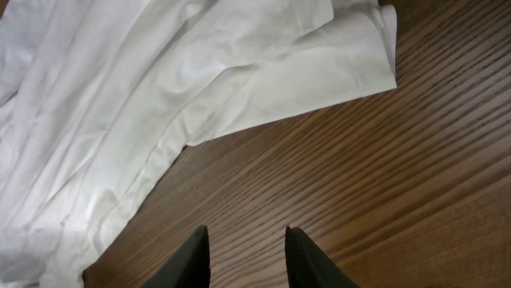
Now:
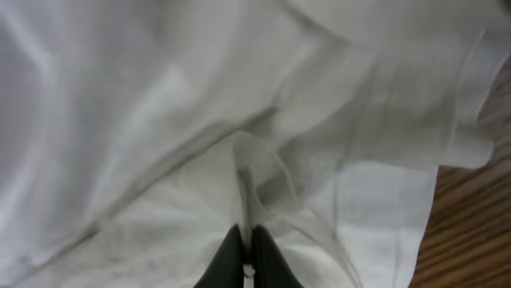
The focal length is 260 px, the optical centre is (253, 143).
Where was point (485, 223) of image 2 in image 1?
[346, 118]
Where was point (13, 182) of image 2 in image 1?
[110, 105]
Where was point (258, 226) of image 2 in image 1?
on the gripper
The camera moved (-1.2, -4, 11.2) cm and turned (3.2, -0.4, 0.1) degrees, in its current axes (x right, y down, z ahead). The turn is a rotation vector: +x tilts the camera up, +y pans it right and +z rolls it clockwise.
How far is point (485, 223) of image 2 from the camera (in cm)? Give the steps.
In image 1: (346, 118)
Lens distortion: small
Without the rotation = (346, 118) rotated by (-3.2, 0.4, -0.1) degrees = (348, 132)
Disparity in x = 348 - 485 = -137 px
Pixels from centre = 348 - 253 = 95 px
Depth = (focal length × move right - pixels from centre × move ahead) / disparity = (260 × (-1.2) - 95 × 11.2) / (-137) = (-312 - 1064) / (-137) = -1376 / (-137) = 10.0 cm
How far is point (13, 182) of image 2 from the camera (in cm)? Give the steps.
In image 1: (110, 105)
Lens distortion: small
Without the rotation = (110, 105) rotated by (-3.2, 0.4, -0.1) degrees = (113, 120)
Disparity in x = 113 - 13 = 100 px
Pixels from centre = 113 - 253 = -140 px
Depth = (focal length × move right - pixels from centre × move ahead) / disparity = (260 × (-1.2) - (-140) × 11.2) / 100 = (-312 - (-1568)) / 100 = 1256 / 100 = 12.6 cm
